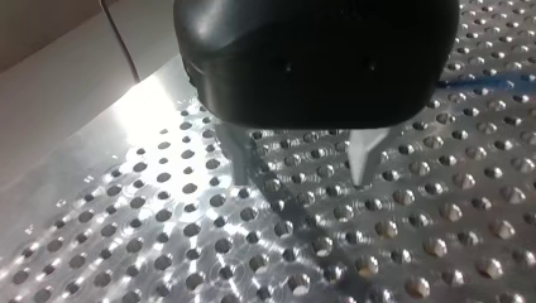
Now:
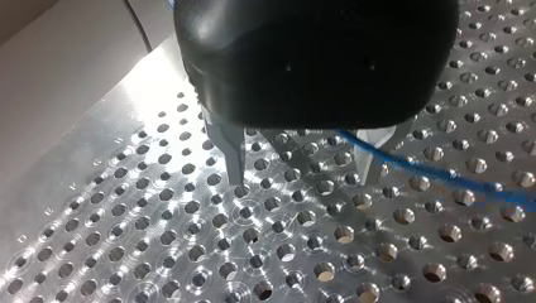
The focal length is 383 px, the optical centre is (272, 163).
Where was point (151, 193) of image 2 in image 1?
[146, 214]
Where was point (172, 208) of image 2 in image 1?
[170, 231]
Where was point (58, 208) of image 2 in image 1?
[41, 226]
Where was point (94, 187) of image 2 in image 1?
[83, 205]
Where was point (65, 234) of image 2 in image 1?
[46, 255]
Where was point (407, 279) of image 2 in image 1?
out of view
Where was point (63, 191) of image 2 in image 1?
[50, 208]
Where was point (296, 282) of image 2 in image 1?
out of view
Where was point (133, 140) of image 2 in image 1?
[130, 156]
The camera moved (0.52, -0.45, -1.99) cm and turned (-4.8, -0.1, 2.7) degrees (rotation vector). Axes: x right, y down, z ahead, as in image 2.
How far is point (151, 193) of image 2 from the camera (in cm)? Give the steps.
In image 1: (146, 214)
Lens distortion: small
With the camera's turn undone = (146, 214) rotated by (4.8, 0.1, -2.7) degrees = (150, 187)
Parallax in y = 187 − 193 = -6 px, too small to triangulate
Depth by eye ≈ 22.2 cm
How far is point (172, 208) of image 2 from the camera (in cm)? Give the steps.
In image 1: (170, 231)
Lens distortion: small
With the camera's turn undone = (170, 231) rotated by (4.8, 0.1, -2.7) degrees = (174, 203)
Parallax in y = 203 − 208 = -5 px, too small to triangulate
Depth by eye ≈ 21.2 cm
